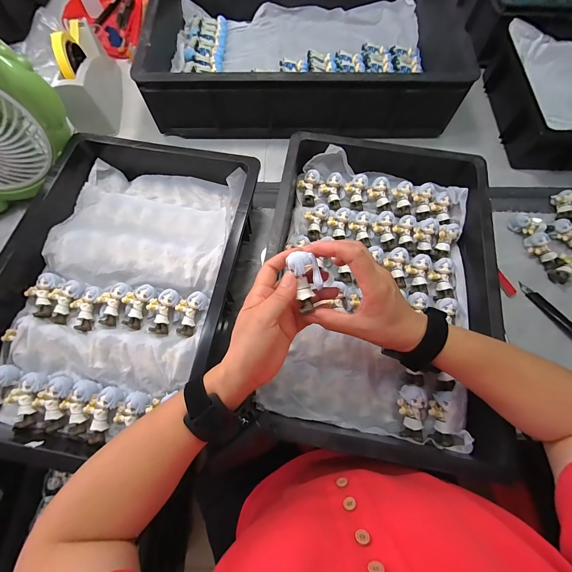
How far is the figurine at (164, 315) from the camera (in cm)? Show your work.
Edges: (172, 289), (156, 334)
Actual size ~ 6.8 cm
Size in the image = sqrt((172 - 156)**2 + (334 - 289)**2) = 48 px
Focal length ~ 280 px
Depth = focal length * actual size / size in the image = 280 * 6.8 / 48 = 39.7 cm
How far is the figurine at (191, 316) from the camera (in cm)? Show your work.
Edges: (202, 292), (180, 335)
Actual size ~ 6.8 cm
Size in the image = sqrt((202 - 180)**2 + (335 - 292)**2) = 48 px
Depth = focal length * actual size / size in the image = 280 * 6.8 / 48 = 39.7 cm
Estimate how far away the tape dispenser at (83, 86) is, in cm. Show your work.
Edges: (83, 20), (91, 134)
Actual size ~ 22.5 cm
Size in the image = sqrt((91 - 83)**2 + (134 - 20)**2) = 114 px
Depth = focal length * actual size / size in the image = 280 * 22.5 / 114 = 55.3 cm
